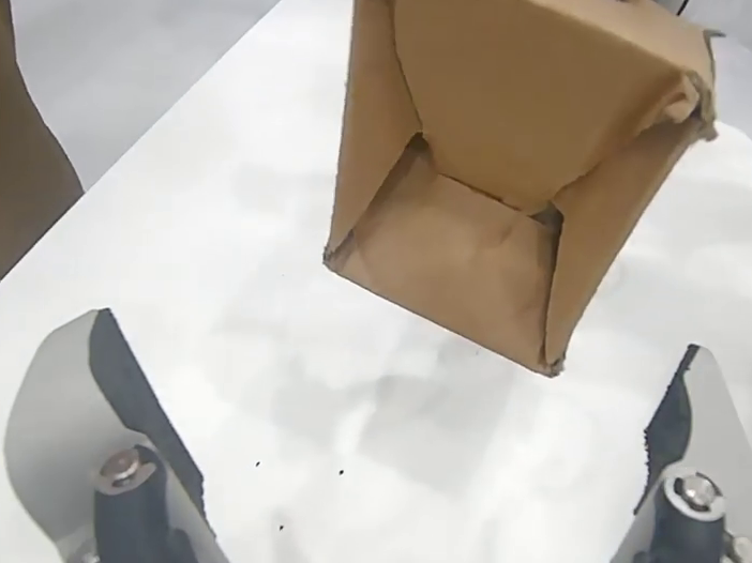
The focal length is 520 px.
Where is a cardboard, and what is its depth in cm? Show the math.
Position in the image: (515, 116)
Endpoints: (349, 70), (644, 209)
Size in pixels = √((644 - 349)² + (209 - 70)²) = 326 px
True size ≈ 7.0 cm
Depth = focal length × true size / size in pixels = 520 × 7.0 / 326 = 11.2 cm
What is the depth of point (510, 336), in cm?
14.7
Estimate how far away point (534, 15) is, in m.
0.090
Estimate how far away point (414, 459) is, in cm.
32.9
